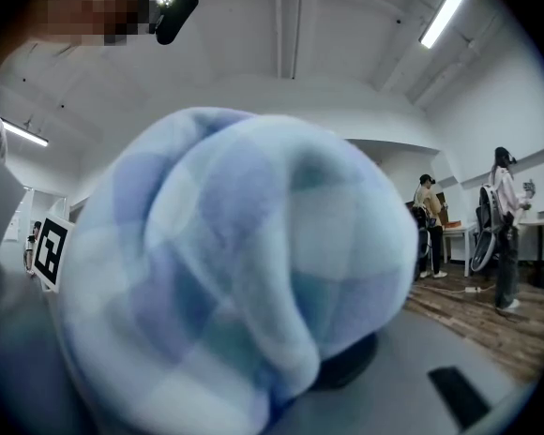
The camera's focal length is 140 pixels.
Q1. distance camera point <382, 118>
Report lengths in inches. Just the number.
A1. 59.0

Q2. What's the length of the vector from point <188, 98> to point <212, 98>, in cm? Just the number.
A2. 48.2

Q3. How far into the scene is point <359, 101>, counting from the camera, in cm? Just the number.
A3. 153.8

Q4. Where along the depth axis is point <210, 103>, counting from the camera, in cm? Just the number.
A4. 159.2

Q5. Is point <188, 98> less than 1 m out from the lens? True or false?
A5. false

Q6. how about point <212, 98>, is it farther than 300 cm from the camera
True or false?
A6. false

